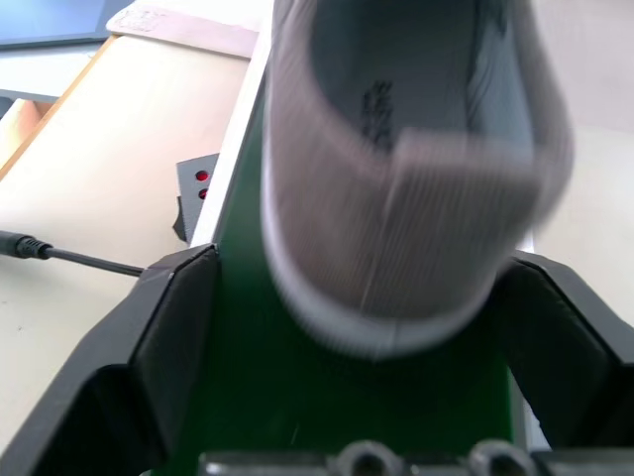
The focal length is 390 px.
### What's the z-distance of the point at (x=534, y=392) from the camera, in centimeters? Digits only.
7.5

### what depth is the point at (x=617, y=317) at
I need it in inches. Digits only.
2.6

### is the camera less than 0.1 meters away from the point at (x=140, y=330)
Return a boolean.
true

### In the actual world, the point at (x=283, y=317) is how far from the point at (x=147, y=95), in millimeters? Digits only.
217

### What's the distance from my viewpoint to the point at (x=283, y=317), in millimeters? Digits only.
91

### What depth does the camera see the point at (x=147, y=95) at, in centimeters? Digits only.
24.8

